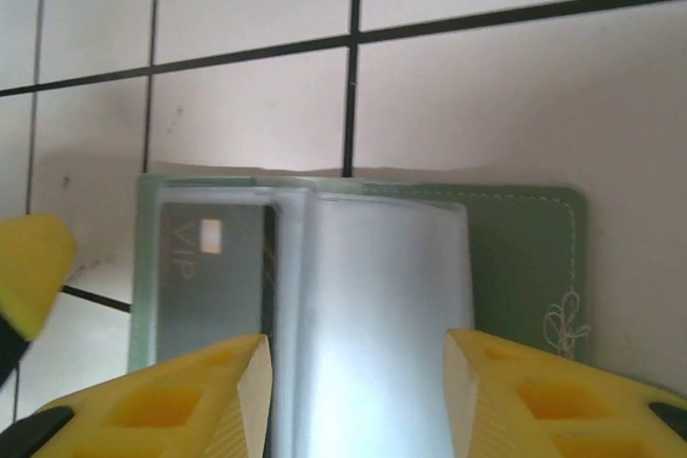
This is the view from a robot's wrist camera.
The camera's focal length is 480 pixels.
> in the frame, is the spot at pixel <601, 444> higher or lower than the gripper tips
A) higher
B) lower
B
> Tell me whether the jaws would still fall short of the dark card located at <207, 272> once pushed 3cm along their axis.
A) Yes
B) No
A
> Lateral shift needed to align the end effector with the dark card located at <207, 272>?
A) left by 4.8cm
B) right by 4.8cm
A
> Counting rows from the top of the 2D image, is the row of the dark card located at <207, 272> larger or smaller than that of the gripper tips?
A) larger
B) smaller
B
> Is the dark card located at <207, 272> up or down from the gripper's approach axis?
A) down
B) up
A
